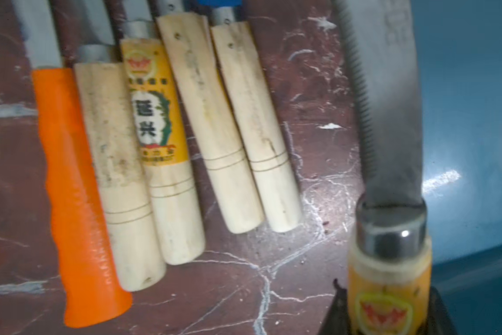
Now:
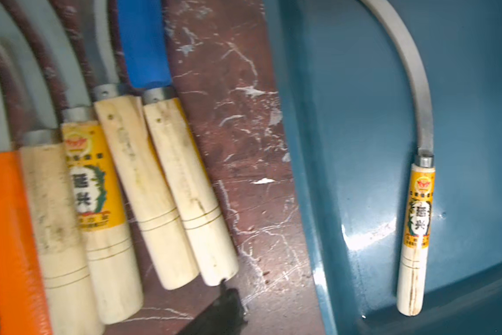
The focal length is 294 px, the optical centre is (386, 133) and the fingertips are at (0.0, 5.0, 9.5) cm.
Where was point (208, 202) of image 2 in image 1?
[278, 143]
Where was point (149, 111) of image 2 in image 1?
[219, 34]
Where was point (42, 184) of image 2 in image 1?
[103, 109]
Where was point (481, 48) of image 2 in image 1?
out of view
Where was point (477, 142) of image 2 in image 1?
out of view
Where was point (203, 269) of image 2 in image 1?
[271, 214]
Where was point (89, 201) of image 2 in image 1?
[153, 132]
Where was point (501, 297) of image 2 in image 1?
out of view
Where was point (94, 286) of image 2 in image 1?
[158, 224]
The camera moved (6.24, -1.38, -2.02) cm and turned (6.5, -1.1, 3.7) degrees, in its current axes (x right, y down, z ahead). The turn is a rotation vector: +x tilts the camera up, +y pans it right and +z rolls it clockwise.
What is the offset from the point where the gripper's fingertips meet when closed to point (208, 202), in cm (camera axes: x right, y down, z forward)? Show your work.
Same point in image 1: (278, 143)
Lens distortion: small
With the camera's turn undone = (278, 143) rotated by (-6.5, 1.1, -3.7) degrees = (285, 183)
Parallax in x = 285 − 208 = 77 px
Pixels from centre = 285 − 386 = -101 px
Depth = (focal length × move right − pixels from centre × move ahead) ÷ parallax = (294 × 6.24 − (-101) × (-2.02)) ÷ 77 = (1834.56 − 204.02) ÷ 77 = 1630.54 ÷ 77 = 21.2 cm
Right of the camera ≈ -12.9 cm
Down from the camera ≈ 4.6 cm
Offset = (right, down, depth) − fingertips = (-12.9, 4.6, 21.2) − (0.0, 5.0, 9.5) = (-12.9, -0.4, 11.7) cm
Would closing now pinch that exact spot? no
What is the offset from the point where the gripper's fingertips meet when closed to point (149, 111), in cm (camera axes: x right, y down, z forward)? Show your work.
Same point in image 1: (219, 34)
Lens distortion: small
With the camera's turn undone = (219, 34) rotated by (-6.5, 1.1, -3.7) degrees = (226, 81)
Parallax in x = 226 − 149 = 77 px
Pixels from centre = 226 − 386 = -160 px
Depth = (focal length × move right − pixels from centre × move ahead) ÷ parallax = (294 × 6.24 − (-160) × (-2.02)) ÷ 77 = (1834.56 − 323.2) ÷ 77 = 1511.36 ÷ 77 = 19.6 cm
Right of the camera = (x − centre x) × depth ÷ focal length = (149 − 386) × 19.6 ÷ 294 = -15.8 cm
Down from the camera = (y − centre y) × depth ÷ focal length = (111 − 133) × 19.6 ÷ 294 = -1.5 cm
Offset = (right, down, depth) − fingertips = (-15.8, -1.5, 19.6) − (0.0, 5.0, 9.5) = (-15.8, -6.5, 10.1) cm
Would closing now pinch that exact spot? no
